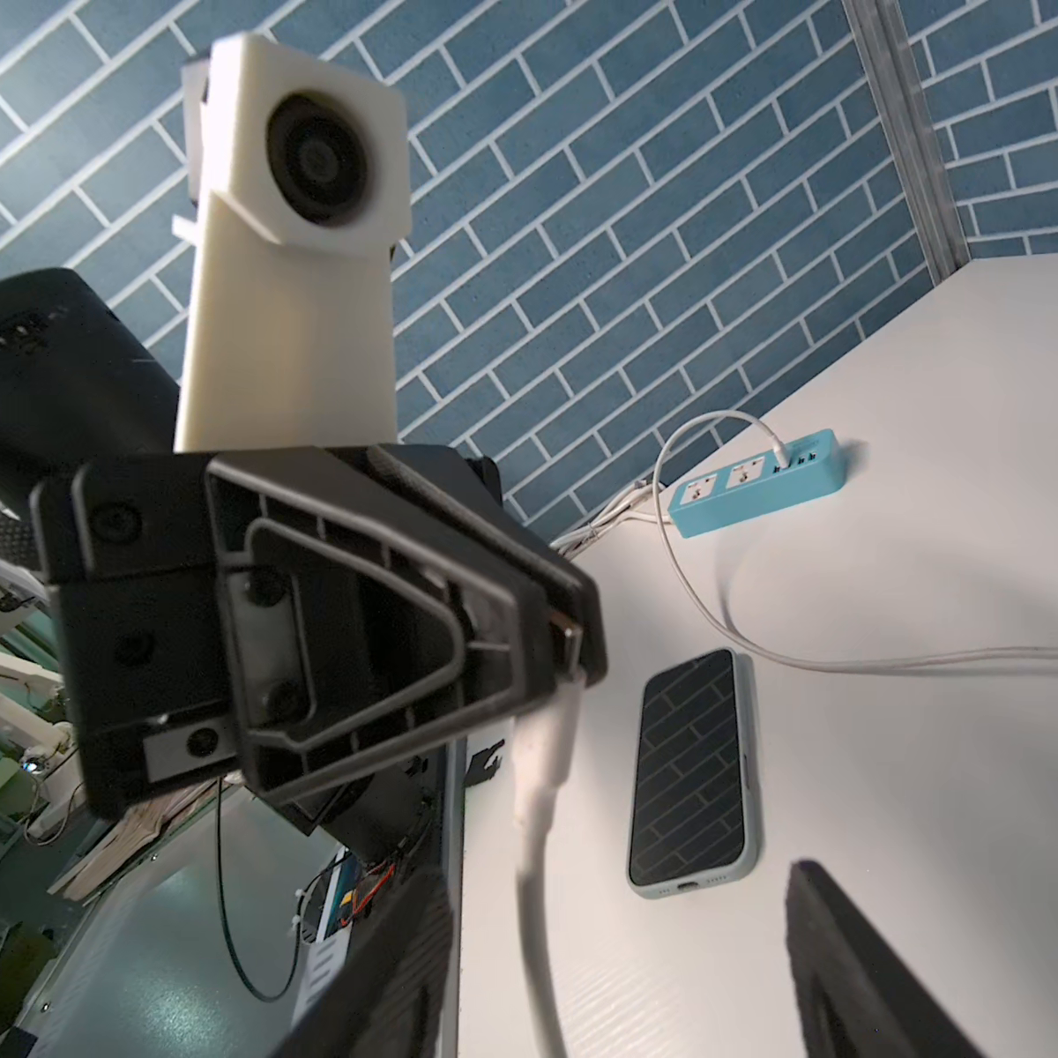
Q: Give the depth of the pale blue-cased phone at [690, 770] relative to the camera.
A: Approximately 34.2 cm
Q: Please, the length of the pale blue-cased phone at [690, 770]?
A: Approximately 14.1 cm
